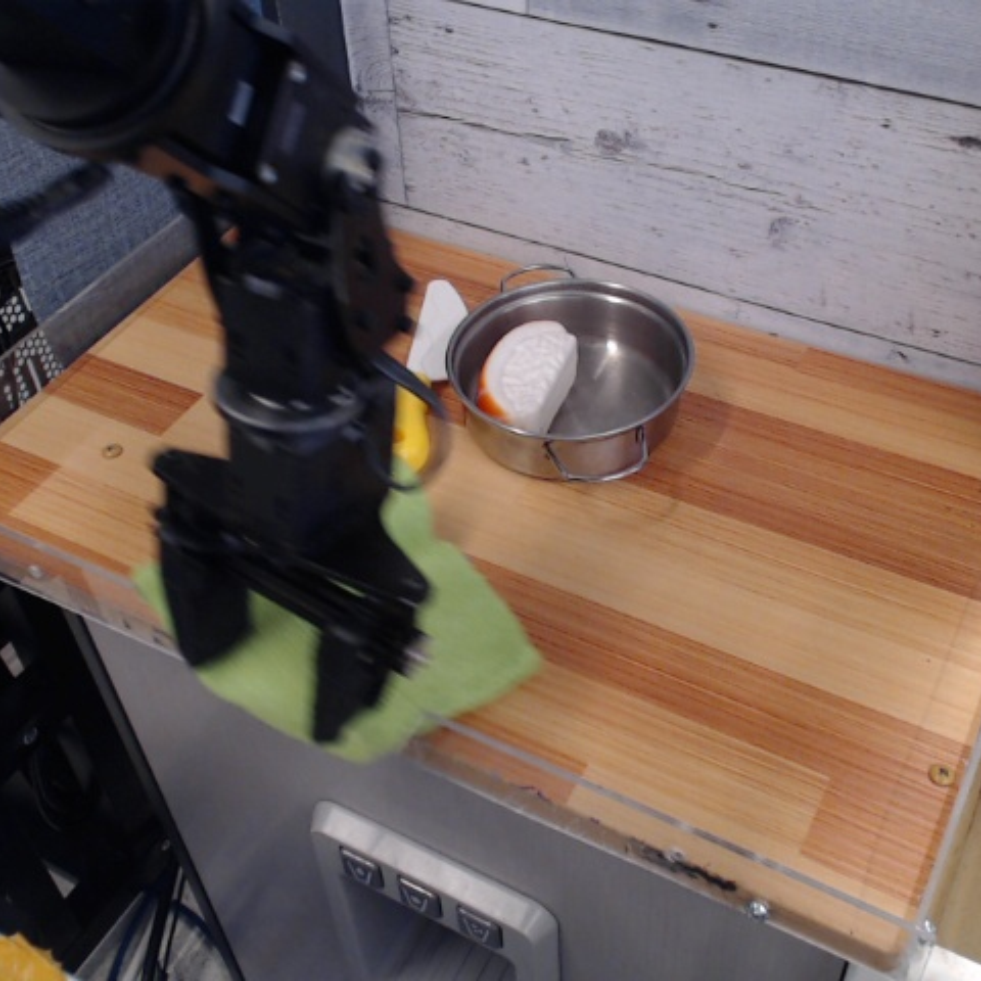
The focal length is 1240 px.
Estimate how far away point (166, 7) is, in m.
0.214
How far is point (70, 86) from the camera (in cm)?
21.8
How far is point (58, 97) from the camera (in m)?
0.218
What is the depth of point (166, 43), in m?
0.213
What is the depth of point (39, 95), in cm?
21.9
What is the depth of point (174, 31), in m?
0.213
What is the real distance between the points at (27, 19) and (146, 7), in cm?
2.8
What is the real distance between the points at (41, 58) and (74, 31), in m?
0.016
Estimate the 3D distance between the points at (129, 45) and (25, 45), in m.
0.017
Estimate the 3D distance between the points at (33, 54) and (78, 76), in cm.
0.9
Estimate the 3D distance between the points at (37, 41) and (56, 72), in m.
0.016
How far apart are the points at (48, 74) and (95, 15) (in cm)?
2.2
